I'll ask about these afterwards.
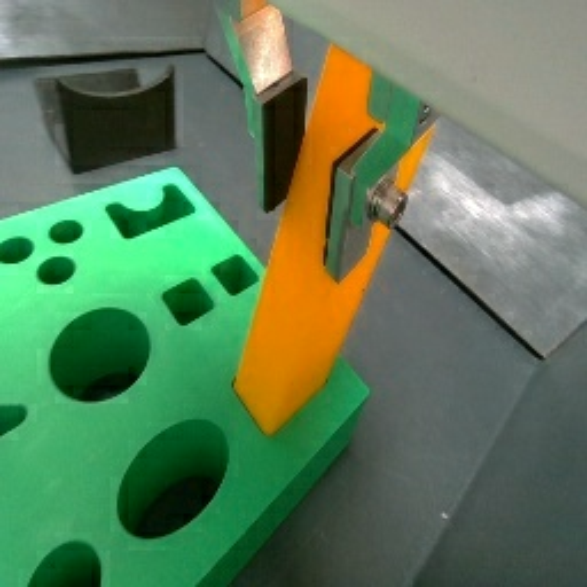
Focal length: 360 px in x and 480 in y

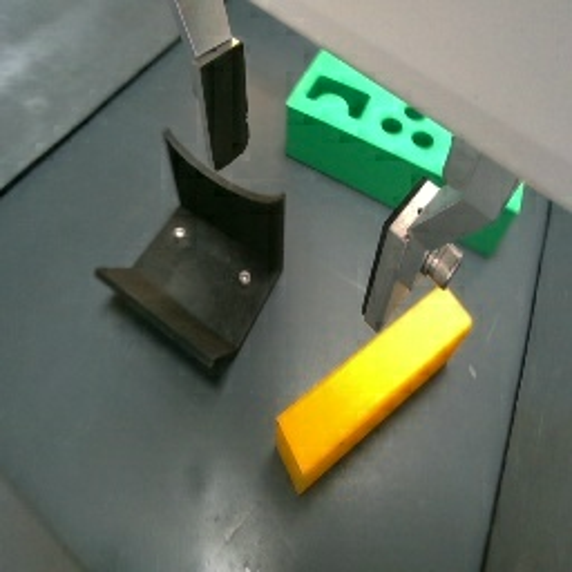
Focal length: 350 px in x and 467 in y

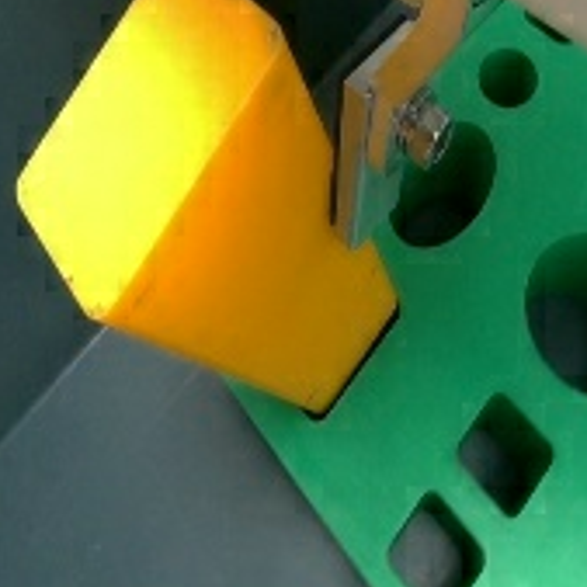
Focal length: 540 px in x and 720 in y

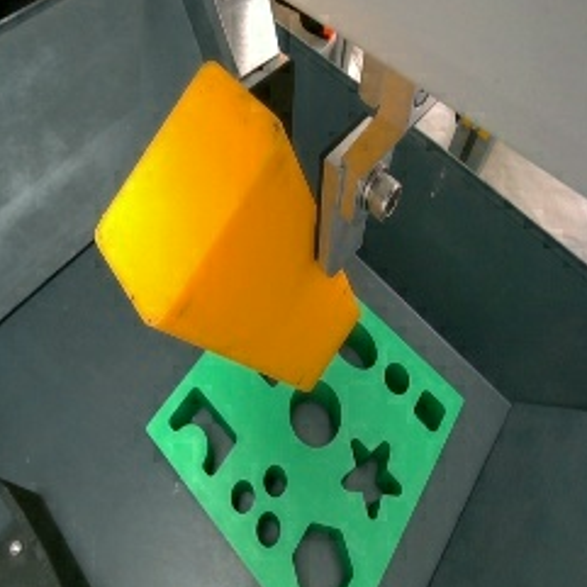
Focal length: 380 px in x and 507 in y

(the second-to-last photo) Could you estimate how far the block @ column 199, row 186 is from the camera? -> Its depth is about 107 millimeters.
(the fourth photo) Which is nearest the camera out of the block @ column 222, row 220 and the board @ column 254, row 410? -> That's the block.
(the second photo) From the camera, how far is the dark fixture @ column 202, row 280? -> Close to 317 millimeters.
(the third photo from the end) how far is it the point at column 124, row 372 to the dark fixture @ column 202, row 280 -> The distance is about 87 millimeters.
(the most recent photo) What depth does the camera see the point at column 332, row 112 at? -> Its depth is about 466 millimeters.
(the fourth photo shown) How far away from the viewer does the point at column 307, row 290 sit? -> That's 181 millimeters.
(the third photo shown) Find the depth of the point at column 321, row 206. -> 146 millimeters.
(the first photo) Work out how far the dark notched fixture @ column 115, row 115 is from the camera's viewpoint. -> 377 millimeters.
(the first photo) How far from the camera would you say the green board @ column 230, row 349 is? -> Maybe 223 millimeters.
